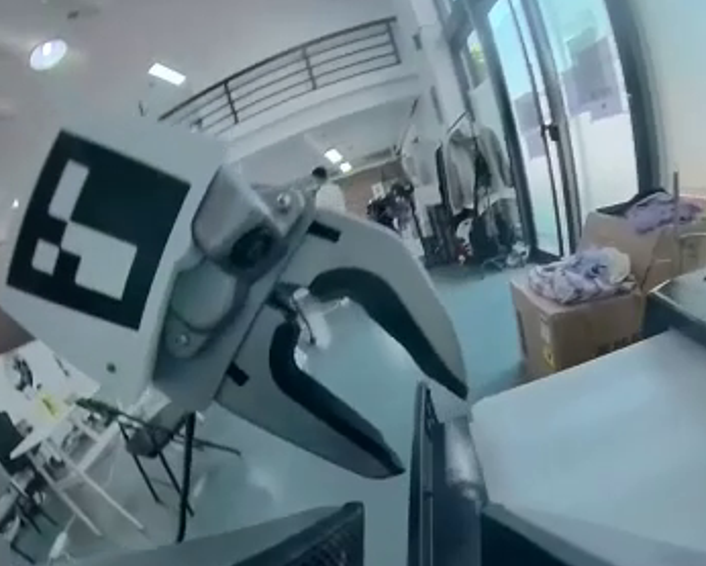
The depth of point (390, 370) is 1.91m.
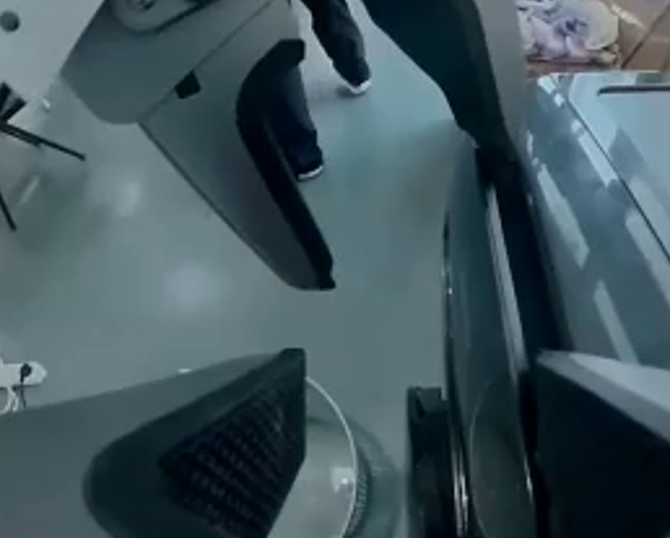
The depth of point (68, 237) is 1.43m.
